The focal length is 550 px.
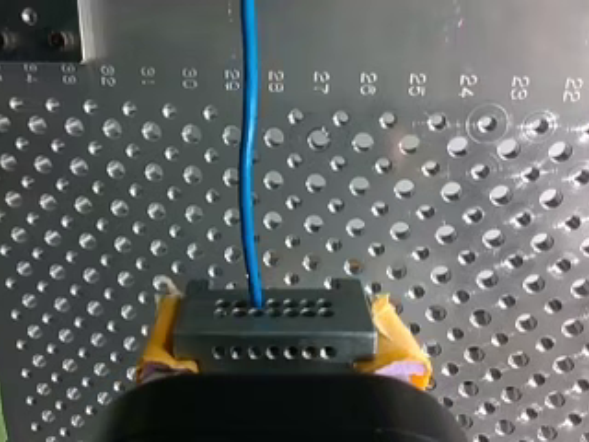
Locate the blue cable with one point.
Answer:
(247, 166)

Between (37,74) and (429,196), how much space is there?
193mm

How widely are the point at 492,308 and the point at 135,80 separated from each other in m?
0.20

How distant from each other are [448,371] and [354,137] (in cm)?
12.8

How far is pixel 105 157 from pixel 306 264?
0.11m

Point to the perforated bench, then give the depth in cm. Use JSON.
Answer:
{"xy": [468, 229], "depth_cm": 25.3}

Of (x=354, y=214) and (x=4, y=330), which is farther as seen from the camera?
(x=4, y=330)

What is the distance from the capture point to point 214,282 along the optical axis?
284mm

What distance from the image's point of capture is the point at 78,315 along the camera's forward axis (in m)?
0.31

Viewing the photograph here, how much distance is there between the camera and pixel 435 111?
23.9 centimetres

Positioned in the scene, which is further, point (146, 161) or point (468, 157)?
point (146, 161)

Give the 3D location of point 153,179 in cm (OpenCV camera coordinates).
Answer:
(-7.0, -2.1, 27.1)

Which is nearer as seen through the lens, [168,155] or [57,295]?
[168,155]

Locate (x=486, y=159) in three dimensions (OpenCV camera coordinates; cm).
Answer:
(8.2, -2.6, 24.2)

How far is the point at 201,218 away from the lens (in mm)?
274

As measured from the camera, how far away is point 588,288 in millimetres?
255

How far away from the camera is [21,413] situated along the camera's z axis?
33.8 cm

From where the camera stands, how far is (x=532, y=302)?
26.0 cm

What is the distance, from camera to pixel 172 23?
9.64 inches
